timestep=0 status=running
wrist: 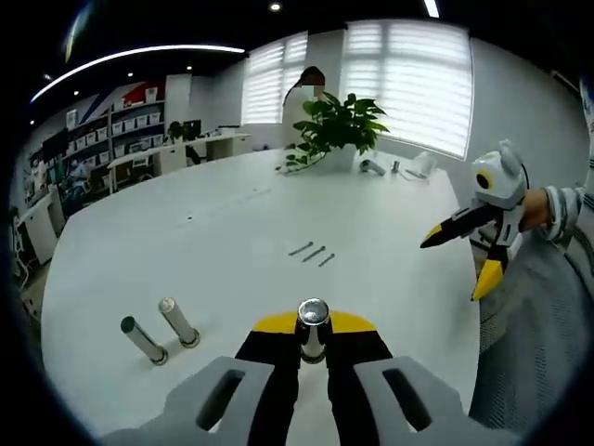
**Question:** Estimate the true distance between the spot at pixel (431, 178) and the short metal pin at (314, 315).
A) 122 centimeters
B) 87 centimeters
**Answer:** A

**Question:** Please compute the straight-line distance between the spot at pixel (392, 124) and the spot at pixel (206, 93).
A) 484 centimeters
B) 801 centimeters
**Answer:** A

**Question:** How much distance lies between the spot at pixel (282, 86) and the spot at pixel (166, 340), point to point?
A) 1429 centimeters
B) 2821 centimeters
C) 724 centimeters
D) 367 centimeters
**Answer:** D

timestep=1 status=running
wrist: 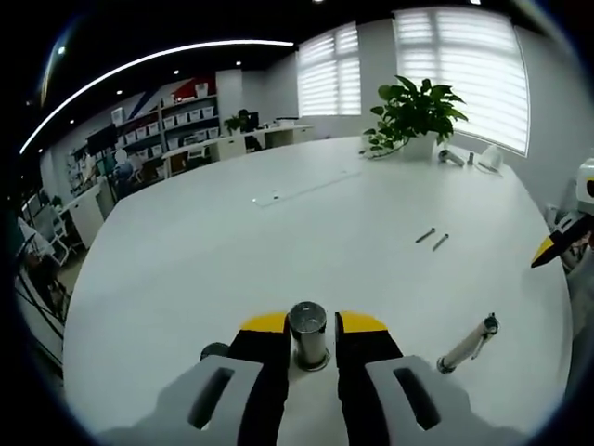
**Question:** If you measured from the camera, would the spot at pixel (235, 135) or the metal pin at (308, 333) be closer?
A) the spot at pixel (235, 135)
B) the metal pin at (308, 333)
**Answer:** B

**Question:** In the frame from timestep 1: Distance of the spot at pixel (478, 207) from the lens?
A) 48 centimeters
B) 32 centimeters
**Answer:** B

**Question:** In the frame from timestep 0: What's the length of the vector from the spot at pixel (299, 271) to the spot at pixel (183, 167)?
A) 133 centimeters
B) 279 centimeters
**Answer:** B

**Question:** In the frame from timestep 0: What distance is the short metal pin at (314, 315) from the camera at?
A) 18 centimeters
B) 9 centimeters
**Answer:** B

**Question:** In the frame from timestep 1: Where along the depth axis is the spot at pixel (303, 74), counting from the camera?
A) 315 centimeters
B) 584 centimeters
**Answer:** A

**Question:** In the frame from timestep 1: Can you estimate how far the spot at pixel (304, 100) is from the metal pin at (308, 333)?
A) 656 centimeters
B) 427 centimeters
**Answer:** B

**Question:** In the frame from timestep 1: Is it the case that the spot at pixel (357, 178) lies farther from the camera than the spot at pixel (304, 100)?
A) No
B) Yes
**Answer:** A

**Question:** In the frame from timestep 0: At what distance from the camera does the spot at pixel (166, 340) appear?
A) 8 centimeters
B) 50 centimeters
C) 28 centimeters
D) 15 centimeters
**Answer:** D

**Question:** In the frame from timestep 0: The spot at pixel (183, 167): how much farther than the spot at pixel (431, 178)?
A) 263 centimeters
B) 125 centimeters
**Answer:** B

